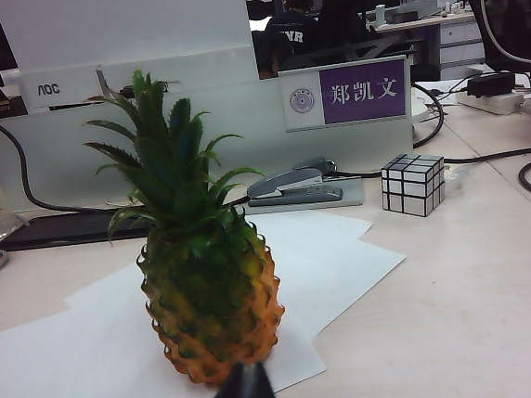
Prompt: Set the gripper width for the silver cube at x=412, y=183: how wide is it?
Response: It measures about 7.8 centimeters.

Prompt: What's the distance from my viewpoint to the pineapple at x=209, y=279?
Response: Looks like 27.3 centimeters.

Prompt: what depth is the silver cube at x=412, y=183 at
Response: About 49.8 centimeters from the camera.

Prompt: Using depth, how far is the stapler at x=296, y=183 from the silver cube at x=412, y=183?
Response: About 16.2 centimeters, straight-line.

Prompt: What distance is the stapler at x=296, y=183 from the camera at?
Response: The camera is 58.8 centimeters from the stapler at x=296, y=183.

